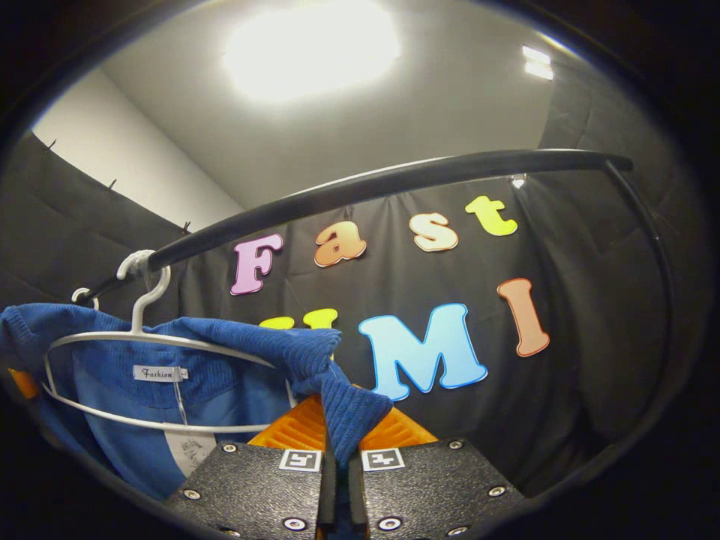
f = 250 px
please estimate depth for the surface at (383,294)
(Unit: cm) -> 79.6 cm.
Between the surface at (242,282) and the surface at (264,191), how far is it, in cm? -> 201.9 cm.
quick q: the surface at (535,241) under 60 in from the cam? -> Yes.
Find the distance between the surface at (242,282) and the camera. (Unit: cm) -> 98.3 cm.
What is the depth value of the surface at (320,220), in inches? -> 44.6 in.
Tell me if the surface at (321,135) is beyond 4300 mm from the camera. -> No.
